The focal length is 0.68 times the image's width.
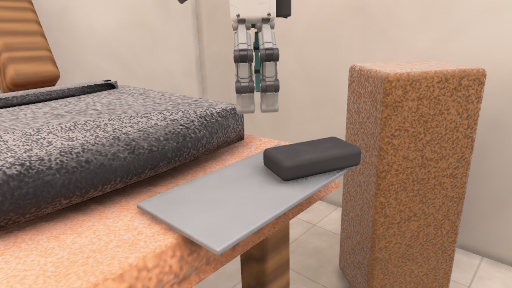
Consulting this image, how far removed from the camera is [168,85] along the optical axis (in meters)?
2.166

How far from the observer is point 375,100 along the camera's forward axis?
980 mm

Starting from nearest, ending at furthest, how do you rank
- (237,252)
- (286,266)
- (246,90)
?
(246,90) → (237,252) → (286,266)

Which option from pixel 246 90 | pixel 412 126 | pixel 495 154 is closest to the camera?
pixel 246 90

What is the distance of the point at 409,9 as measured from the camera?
54.42 inches

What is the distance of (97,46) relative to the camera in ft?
5.925

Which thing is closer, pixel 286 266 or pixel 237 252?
pixel 237 252

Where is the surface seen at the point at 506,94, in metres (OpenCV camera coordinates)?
(0.884, -0.175, 1.244)

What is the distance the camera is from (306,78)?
70.40 inches

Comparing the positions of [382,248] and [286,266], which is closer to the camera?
[286,266]

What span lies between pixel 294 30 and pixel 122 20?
91.4 cm

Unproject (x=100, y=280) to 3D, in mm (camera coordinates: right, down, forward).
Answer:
(-140, 123, 317)

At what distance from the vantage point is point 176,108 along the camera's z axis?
0.647 m

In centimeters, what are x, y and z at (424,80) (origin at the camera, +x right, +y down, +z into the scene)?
(44.3, -16.7, 92.8)

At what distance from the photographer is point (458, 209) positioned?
108.1cm

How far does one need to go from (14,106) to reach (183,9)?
161.6 centimetres

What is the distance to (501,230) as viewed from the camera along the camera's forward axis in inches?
53.90

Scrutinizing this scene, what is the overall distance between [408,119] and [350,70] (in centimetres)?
26.5

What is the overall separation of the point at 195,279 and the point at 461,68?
909mm

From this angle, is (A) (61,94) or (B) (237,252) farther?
(A) (61,94)

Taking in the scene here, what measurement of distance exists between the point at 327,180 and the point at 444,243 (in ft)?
2.803

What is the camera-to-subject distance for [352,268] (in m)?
1.247

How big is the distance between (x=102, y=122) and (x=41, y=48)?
982 mm
